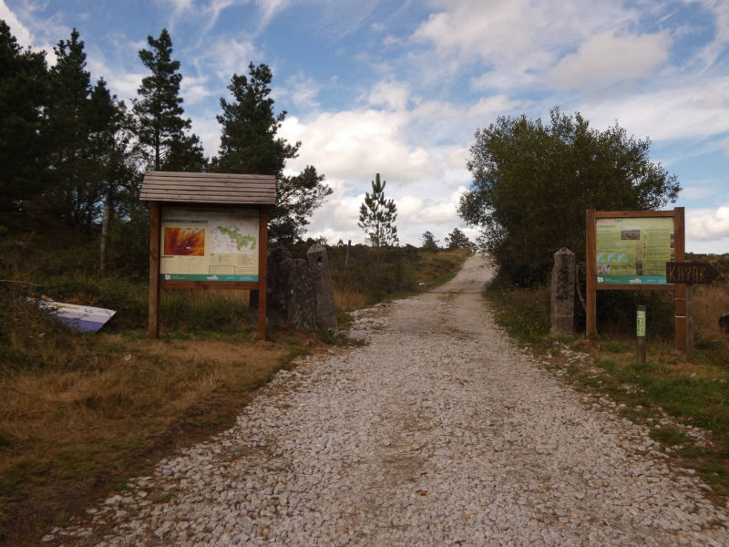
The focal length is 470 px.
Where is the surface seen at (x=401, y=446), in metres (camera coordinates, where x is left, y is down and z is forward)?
(-0.39, 1.81, 4.94)

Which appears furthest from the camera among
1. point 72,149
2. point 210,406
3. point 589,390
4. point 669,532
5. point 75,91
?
point 75,91

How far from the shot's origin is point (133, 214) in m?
17.3

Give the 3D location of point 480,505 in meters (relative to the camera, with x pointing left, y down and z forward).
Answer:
(-0.90, 1.79, 3.65)

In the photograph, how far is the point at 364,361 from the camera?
9.01 meters

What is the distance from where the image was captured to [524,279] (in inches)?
995

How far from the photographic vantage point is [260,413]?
5895 millimetres

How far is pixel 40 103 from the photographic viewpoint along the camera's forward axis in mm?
17781

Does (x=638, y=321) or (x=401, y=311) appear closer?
(x=638, y=321)

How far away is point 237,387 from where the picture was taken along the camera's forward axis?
21.7 feet

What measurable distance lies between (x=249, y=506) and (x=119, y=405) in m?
2.66

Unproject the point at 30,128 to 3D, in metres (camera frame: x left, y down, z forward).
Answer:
(11.77, -5.12, 16.64)

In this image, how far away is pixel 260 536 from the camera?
3.27 meters

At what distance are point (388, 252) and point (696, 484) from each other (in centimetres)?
2966

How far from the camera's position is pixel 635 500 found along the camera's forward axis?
376 cm

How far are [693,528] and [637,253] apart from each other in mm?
7955

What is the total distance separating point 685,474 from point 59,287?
11547 mm

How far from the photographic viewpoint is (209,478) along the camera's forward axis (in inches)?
163

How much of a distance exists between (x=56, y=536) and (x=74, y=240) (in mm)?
21990

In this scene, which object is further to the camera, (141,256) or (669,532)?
(141,256)

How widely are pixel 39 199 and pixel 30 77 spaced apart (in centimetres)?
641

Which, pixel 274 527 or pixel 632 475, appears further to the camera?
pixel 632 475

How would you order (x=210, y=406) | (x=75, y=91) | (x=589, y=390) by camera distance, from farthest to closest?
(x=75, y=91) → (x=589, y=390) → (x=210, y=406)
